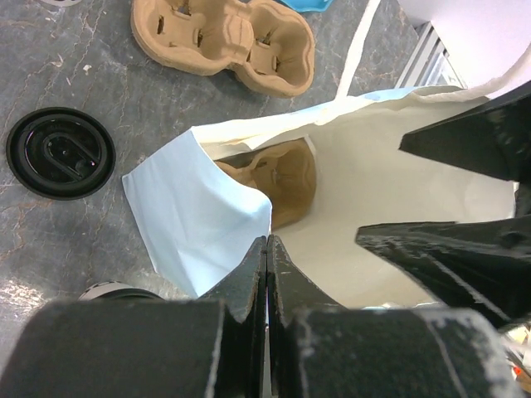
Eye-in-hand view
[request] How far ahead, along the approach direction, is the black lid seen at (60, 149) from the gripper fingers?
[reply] The forward offset of the black lid seen at (60, 149) from the gripper's fingertips along the gripper's pointing direction is 5.7 inches.
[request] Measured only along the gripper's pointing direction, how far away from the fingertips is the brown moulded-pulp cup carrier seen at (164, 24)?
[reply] The along-axis distance from the fingertips to the brown moulded-pulp cup carrier seen at (164, 24) works out to 11.3 inches.
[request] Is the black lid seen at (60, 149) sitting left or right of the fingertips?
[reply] To grasp the black lid seen at (60, 149), the jaws have to slide left.
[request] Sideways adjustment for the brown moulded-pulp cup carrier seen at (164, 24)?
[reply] Lining my fingers up with the brown moulded-pulp cup carrier seen at (164, 24) takes a sideways move of 4.4 inches to the left.
